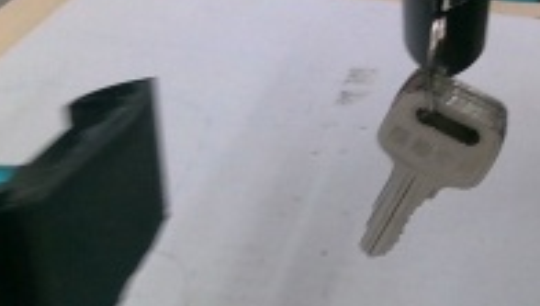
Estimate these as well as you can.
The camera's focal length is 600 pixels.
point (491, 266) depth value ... 33.5 cm
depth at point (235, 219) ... 37.0 cm
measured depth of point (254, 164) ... 40.5 cm
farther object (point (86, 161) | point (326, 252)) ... point (326, 252)
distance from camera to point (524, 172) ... 38.7 cm
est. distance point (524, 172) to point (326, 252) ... 14.9 cm
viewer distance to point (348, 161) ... 40.2 cm
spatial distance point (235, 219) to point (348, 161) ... 8.6 cm
